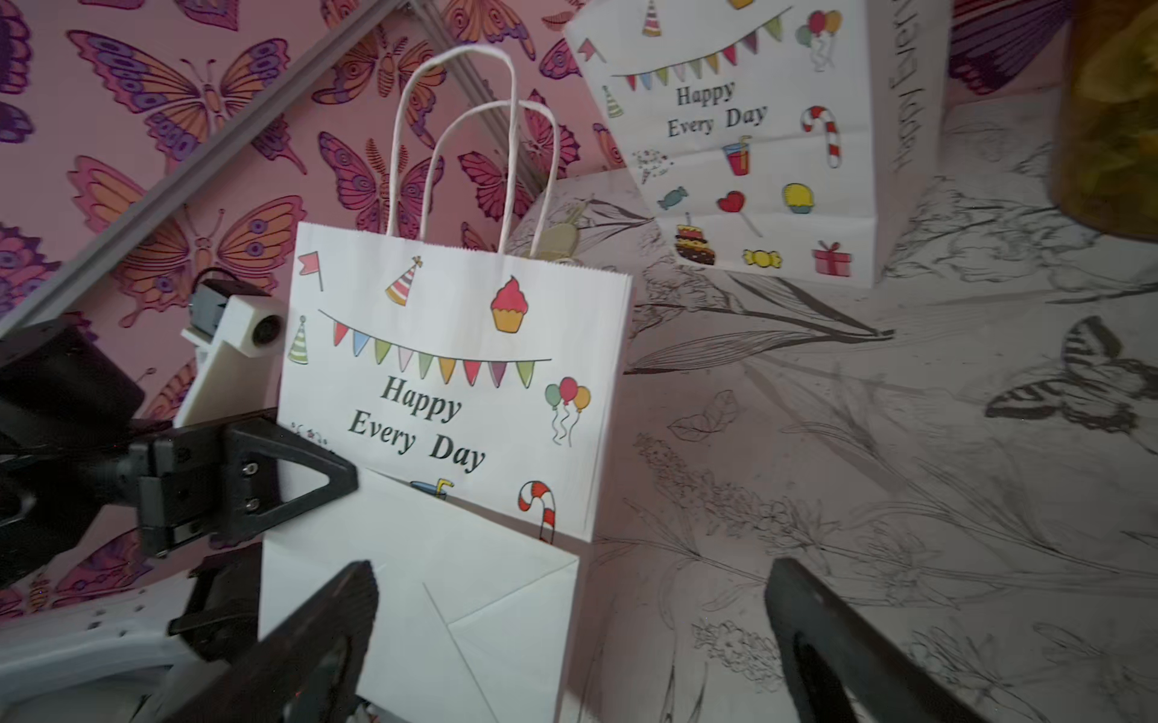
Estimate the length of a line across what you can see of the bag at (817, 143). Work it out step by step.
Physical span ≈ 27.9 cm
Endpoints: (617, 143), (935, 143)
Span in pixels = 935 - 617 = 318 px
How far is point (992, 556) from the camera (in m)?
0.230
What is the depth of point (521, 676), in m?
0.215
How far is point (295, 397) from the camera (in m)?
0.252
